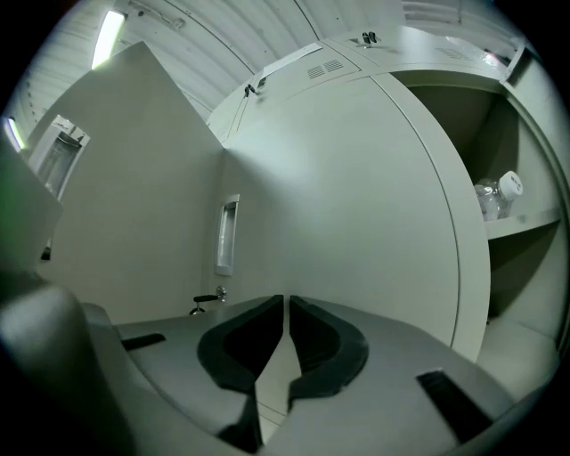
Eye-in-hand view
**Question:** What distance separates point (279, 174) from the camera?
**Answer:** 14 cm

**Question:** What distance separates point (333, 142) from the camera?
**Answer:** 12 cm

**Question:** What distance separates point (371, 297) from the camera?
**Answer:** 8 cm

